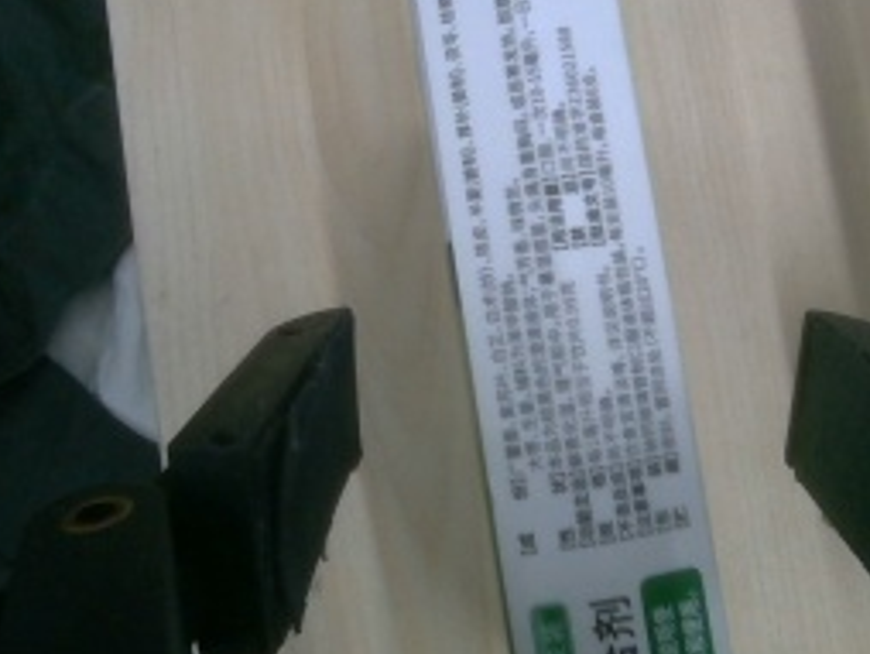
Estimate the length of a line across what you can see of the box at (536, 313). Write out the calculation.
Real size ≈ 2.6 cm
Opposite edges: (465, 324), (668, 293)
Apparent size = √((668 − 465)² + (324 − 293)²) = 205 px
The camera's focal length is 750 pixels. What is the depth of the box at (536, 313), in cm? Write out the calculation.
Distance from the camera = focal length × real size ÷ apparent size = 750 × 2.6 ÷ 205 = 9.5 cm
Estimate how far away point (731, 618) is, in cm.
18.8
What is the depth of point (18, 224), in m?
0.252
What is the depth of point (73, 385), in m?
0.252
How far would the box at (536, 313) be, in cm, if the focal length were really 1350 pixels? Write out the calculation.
Distance from the camera = focal length × real size ÷ apparent size = 1350 × 2.6 ÷ 205 = 17.1 cm
